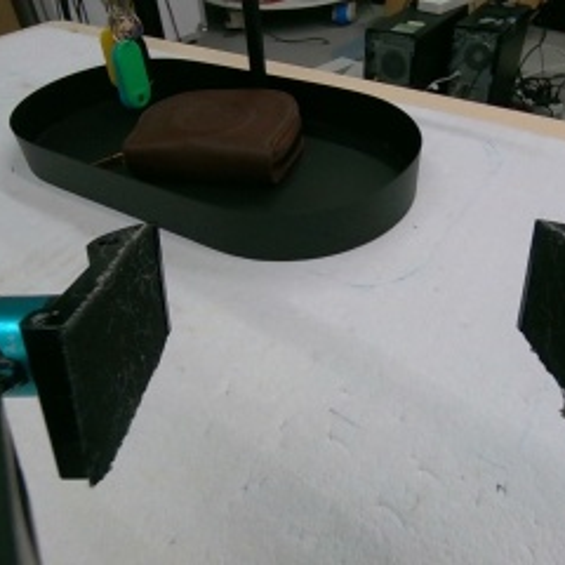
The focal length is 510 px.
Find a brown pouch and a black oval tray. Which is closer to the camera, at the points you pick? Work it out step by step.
Brown pouch: pixel (215, 135), depth: about 31.3 cm
Black oval tray: pixel (304, 217), depth: about 24.7 cm
Compare the depths: 24.7 < 31.3
Closer to the camera: black oval tray
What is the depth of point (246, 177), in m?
0.31
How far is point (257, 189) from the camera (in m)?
0.32
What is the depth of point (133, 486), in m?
0.18
